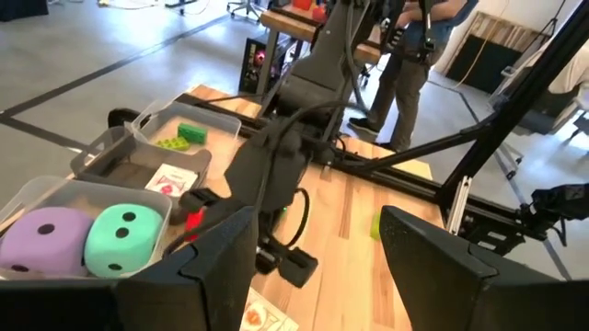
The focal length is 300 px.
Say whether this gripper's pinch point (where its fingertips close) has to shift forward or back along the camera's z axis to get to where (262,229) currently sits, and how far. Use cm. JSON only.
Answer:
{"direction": "forward", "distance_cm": 21.7}

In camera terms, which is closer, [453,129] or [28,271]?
[28,271]

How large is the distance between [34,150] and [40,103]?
1.655ft

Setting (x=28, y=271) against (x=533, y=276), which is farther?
(x=28, y=271)

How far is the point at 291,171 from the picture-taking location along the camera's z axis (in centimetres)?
26.1

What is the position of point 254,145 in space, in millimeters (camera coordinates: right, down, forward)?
(-36, -20, 258)

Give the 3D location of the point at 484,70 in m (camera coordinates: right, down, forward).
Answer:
(2.988, -1.558, 4.689)

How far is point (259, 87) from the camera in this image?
2.135m

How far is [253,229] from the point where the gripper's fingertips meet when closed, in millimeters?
28

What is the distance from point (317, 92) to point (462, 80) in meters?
5.502

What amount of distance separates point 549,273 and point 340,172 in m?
2.140

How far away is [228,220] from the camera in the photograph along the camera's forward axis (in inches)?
3.60

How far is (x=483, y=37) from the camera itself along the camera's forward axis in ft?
14.737

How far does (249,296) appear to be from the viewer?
1.441 feet

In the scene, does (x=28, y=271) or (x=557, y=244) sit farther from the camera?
(x=557, y=244)

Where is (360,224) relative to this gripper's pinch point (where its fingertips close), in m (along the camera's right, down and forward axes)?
(0.127, 0.103, 0.532)

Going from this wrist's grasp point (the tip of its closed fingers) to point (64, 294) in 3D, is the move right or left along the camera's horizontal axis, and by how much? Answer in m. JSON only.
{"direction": "left", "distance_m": 0.037}

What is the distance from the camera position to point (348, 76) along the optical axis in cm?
35.2

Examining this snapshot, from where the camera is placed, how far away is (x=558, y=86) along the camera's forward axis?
2.604 m

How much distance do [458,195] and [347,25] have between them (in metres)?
0.526

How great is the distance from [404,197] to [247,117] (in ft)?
1.527

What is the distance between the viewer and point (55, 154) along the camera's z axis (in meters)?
1.674

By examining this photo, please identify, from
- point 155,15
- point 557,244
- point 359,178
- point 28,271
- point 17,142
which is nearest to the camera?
point 28,271

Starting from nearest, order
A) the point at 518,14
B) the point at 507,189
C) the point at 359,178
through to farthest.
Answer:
1. the point at 359,178
2. the point at 507,189
3. the point at 518,14

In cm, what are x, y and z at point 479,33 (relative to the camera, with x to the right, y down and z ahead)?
(279.7, -205.6, 449.4)

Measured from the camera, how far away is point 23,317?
0.116 ft

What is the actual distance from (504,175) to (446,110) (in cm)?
126.8
